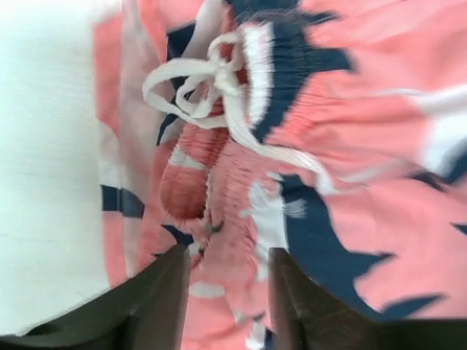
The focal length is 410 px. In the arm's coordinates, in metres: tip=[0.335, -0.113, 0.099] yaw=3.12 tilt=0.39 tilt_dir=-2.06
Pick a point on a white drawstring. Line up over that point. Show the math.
White drawstring: pixel (218, 72)
Going straight down, the gripper lands at: (208, 177)
Gap right in the image ≈ 0.005 m
Gap up in the image ≈ 0.053 m
Image right, in the arm's axes = (cos(yaw), sin(yaw)) = (cos(3.12), sin(3.12)) = (-1.000, 0.022)
Image up, in the arm's axes = (-sin(yaw), cos(yaw)) = (-0.022, -1.000)
Move = gap right × image right + gap up × image up = 0.005 × (-1.000, 0.022) + 0.053 × (-0.022, -1.000) = (-0.006, -0.053) m
Goal = tip + move = (0.335, -0.113) + (-0.006, -0.053) = (0.329, -0.166) m
Distance to move = √((-0.006)² + (-0.053)²) = 0.053 m
Lined up before moving (within 0.02 m)? 0.053 ≥ 0.02, so no
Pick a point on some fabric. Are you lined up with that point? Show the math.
Fabric: pixel (422, 74)
Going straight down, the gripper lands at: (208, 177)
Gap right in the image ≈ 0.080 m
Gap up in the image ≈ 0.056 m
Image right, in the arm's axes = (cos(yaw), sin(yaw)) = (cos(3.12), sin(3.12)) = (-1.000, 0.022)
Image up, in the arm's axes = (-sin(yaw), cos(yaw)) = (-0.022, -1.000)
Move = gap right × image right + gap up × image up = 0.080 × (-1.000, 0.022) + 0.056 × (-0.022, -1.000) = (-0.081, -0.054) m
Goal = tip + move = (0.335, -0.113) + (-0.081, -0.054) = (0.254, -0.167) m
Distance to move = √((-0.081)² + (-0.054)²) = 0.097 m
Lined up (within 0.02 m)? 0.097 ≥ 0.02, so no
